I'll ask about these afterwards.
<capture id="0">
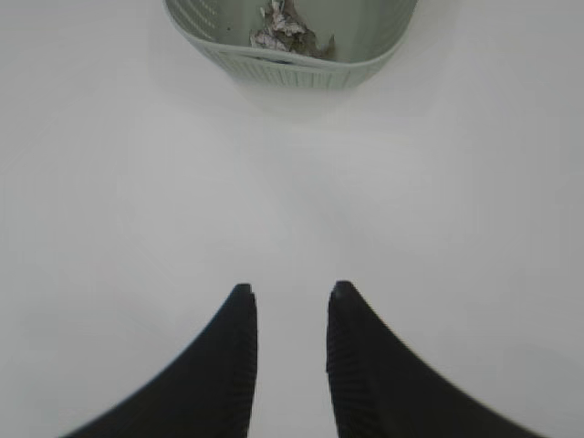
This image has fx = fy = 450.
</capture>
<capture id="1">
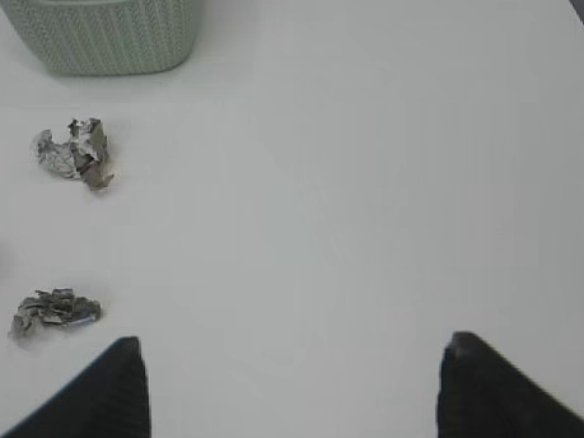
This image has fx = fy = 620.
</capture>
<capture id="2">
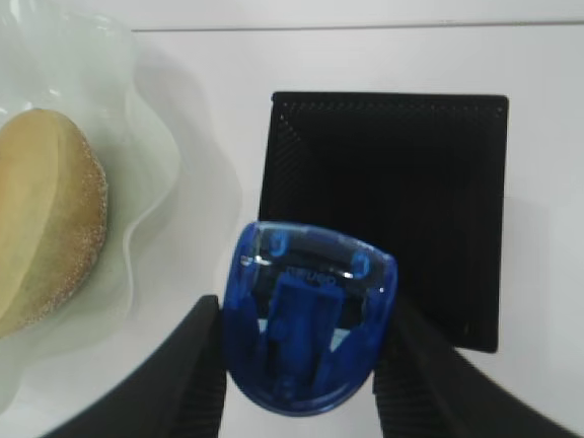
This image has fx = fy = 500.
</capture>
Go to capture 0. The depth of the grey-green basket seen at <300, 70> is 27.0 cm.
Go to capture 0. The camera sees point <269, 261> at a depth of 34.2 cm.
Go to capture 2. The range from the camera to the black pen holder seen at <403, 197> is 24.4 cm.
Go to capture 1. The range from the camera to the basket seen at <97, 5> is 44.1 cm.
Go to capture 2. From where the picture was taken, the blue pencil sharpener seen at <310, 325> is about 10.6 cm away.
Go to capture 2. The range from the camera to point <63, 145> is 24.3 cm.
